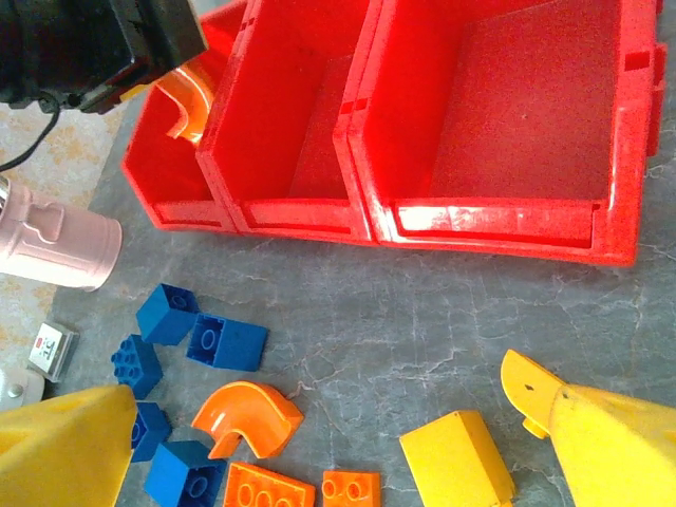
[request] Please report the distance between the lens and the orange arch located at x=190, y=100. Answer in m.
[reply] 0.304 metres.
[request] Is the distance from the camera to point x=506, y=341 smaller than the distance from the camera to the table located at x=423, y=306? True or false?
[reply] True.
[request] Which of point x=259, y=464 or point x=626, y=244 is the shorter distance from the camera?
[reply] Point x=626, y=244.
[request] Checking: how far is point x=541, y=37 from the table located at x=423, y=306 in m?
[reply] 0.176 metres.
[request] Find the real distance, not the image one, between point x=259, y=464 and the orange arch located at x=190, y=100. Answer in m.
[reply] 0.260 metres.
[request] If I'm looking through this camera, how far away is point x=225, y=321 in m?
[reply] 0.268 metres.
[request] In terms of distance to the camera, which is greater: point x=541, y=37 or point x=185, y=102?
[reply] Point x=185, y=102.
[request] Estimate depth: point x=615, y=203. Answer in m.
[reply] 0.152 metres.
